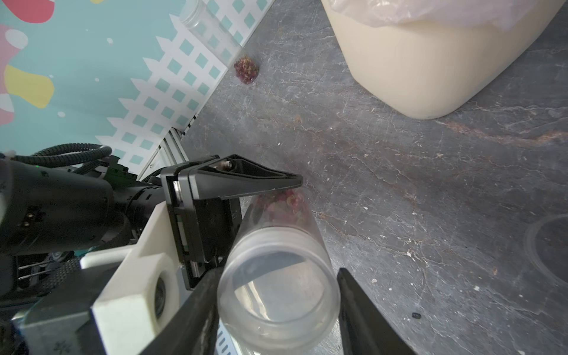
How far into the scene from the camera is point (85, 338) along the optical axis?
0.255 feet

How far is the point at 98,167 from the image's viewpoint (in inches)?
7.27

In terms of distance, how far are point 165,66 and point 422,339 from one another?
72.7 centimetres

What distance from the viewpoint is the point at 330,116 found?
1.177 ft

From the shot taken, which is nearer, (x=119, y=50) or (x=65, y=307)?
(x=65, y=307)

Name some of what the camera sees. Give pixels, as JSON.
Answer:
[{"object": "lid", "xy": [278, 292]}, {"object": "jar", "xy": [278, 224]}]

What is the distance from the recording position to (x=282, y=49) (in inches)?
18.58

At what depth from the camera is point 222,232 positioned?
0.172 metres

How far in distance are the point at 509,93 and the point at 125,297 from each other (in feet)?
1.315

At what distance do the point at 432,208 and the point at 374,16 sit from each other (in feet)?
0.755

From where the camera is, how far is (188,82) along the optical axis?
0.603 metres

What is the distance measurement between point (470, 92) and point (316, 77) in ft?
0.791

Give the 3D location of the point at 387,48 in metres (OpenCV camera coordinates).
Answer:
(0.104, -0.111, 0.191)

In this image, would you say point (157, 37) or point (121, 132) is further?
point (121, 132)

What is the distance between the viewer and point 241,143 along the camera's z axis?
1.506 ft

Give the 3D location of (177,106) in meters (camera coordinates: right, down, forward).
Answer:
(-0.319, -0.192, 0.622)

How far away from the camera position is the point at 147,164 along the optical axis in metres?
0.663

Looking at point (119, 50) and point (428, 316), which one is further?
point (119, 50)
